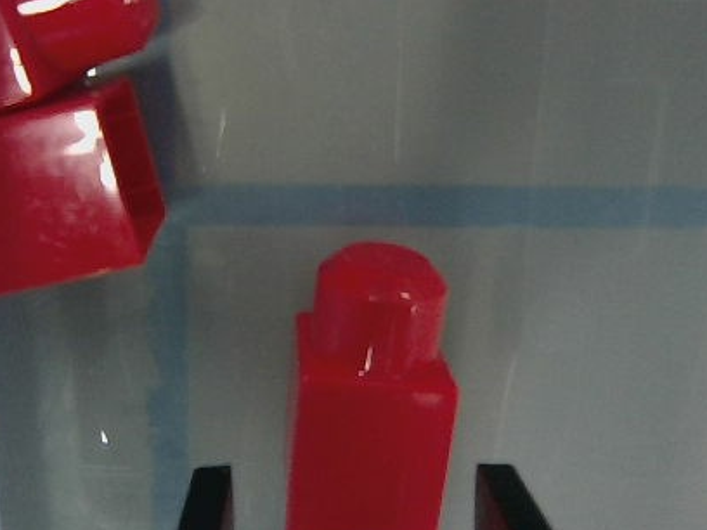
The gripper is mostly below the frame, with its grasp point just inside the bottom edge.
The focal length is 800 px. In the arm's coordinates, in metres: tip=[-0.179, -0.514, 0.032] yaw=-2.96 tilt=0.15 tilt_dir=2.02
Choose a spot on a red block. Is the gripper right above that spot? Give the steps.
Red block: at (369, 402)
Going straight down, the gripper lands at: (352, 511)
Offset right in the picture ≈ 0.002 m
Offset up in the picture ≈ 0.027 m
Picture right, in the arm's axes = (cos(yaw), sin(yaw)) = (cos(-2.96), sin(-2.96)) = (-0.984, -0.181)
Picture up, in the arm's axes = (-sin(yaw), cos(yaw)) = (0.181, -0.984)
Move = offset right × picture right + offset up × picture up = 0.002 × (-0.984, -0.181) + 0.027 × (0.181, -0.984) = (0.003, -0.027) m
New position = tip + move = (-0.179, -0.514) + (0.003, -0.027) = (-0.176, -0.541) m
Length of the move = √(0.003² + (-0.027)²) = 0.027 m
Lined up (within 0.02 m)? 0.027 ≥ 0.02, so no
